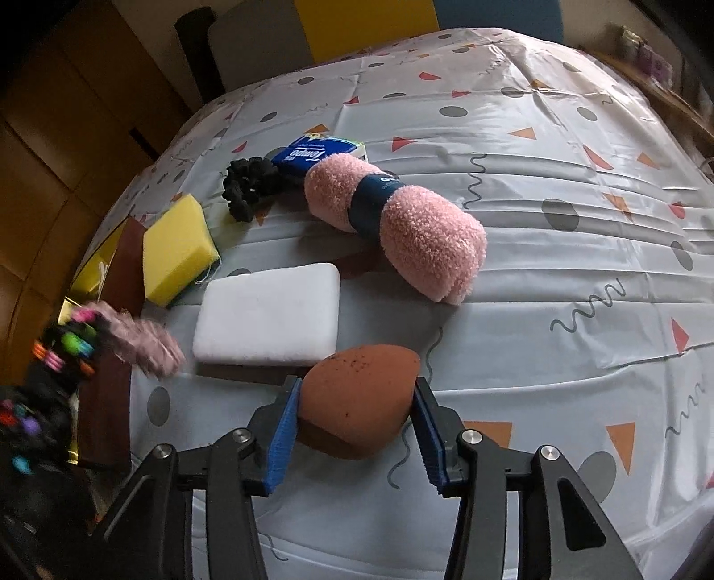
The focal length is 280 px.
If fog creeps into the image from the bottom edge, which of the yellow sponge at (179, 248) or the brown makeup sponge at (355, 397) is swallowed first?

The brown makeup sponge

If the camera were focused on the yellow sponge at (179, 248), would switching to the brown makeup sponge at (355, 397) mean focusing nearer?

Yes

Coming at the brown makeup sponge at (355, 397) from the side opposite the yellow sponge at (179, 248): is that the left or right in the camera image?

Right

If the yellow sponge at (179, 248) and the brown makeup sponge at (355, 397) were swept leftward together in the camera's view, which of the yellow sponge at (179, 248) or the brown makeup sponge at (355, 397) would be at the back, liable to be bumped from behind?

The brown makeup sponge

